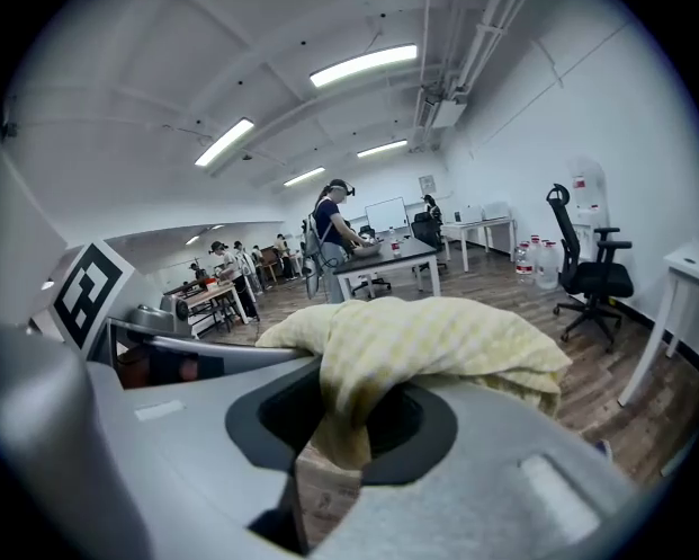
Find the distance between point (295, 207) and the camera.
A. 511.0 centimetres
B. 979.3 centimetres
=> A.
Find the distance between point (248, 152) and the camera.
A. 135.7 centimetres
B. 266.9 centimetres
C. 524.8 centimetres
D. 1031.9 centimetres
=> B.
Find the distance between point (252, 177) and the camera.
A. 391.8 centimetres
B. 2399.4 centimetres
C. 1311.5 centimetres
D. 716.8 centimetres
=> A.
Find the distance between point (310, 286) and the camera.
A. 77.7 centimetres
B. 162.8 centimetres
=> B.
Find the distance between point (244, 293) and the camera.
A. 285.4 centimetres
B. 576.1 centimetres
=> A.
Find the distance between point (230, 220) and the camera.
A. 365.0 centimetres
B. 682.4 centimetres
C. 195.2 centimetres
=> A.
